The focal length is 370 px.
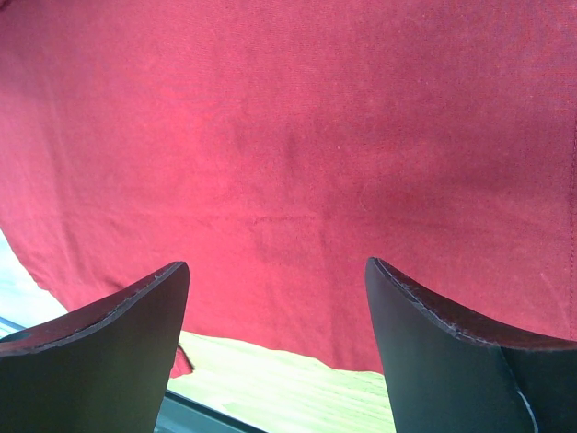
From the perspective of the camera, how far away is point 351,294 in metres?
0.24

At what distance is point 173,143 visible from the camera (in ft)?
0.85

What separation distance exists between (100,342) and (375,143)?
0.15m

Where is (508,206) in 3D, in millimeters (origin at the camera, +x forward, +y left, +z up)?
(170, -104, 5)

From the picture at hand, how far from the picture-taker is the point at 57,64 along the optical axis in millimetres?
285

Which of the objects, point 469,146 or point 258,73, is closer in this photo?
point 469,146

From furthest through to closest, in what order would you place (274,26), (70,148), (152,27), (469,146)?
(70,148), (152,27), (274,26), (469,146)

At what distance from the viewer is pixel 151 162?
0.28 m

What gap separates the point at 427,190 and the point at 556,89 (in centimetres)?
6.6

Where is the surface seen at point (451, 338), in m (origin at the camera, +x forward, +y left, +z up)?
(0.071, -0.032, -0.024)

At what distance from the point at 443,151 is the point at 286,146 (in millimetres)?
86

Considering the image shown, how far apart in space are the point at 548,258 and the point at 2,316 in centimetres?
81.0

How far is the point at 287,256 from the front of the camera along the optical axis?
25.2 cm

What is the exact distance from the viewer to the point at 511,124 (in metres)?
0.16

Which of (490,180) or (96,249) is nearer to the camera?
(490,180)

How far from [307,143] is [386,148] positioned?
4.5cm

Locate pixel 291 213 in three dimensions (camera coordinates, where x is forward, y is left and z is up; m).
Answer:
(0.234, -0.002, 0.002)

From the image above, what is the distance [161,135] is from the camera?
0.26 meters

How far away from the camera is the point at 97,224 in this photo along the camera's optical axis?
1.162 ft

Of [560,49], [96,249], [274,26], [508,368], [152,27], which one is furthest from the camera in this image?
[96,249]

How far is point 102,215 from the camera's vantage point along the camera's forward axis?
0.34m

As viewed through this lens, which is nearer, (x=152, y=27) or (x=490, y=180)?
(x=490, y=180)

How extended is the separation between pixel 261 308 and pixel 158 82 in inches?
7.12
